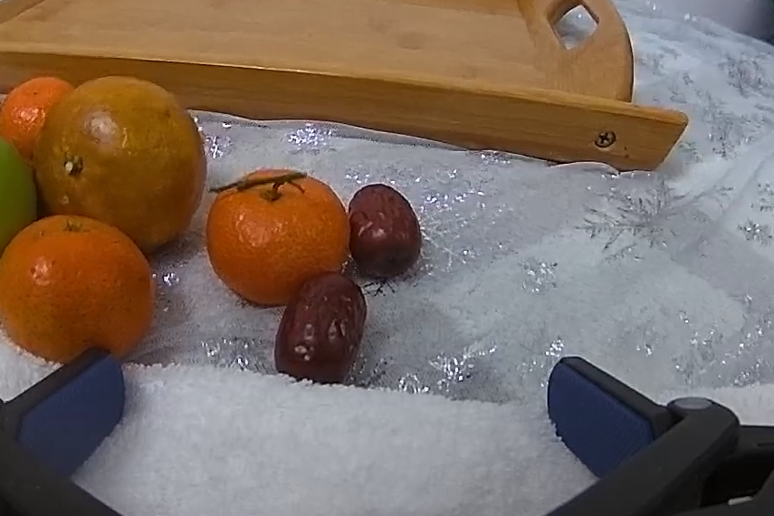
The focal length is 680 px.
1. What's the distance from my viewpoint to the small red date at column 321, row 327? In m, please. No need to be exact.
0.16 m
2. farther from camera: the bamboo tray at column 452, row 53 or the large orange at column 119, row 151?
the bamboo tray
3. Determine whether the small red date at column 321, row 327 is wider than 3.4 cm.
no
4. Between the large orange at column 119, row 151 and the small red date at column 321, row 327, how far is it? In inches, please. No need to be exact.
3 in
